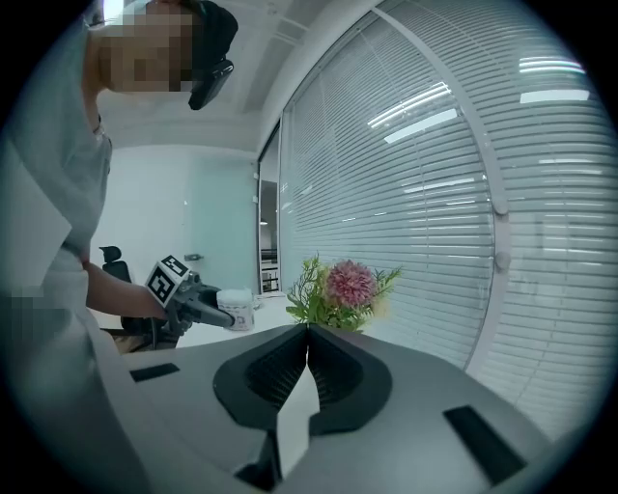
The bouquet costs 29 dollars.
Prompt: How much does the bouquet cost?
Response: 29 dollars

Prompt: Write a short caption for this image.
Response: A person works with a handheld gripper near a bunch of flowers in a bright room with blinds.

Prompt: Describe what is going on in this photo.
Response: A person in a light-colored top stands on the left, and a gripper with black-and-white square markers holds a small white object. There is a bunch of flowers with green leaves in the middle, next to a glass wall covered by horizontal blinds. The dark jaws of another gripper are in the foreground.

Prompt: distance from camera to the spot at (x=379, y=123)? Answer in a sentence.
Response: Its depth is about 382 mm.

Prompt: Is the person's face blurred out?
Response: Yes, it is pixelated.

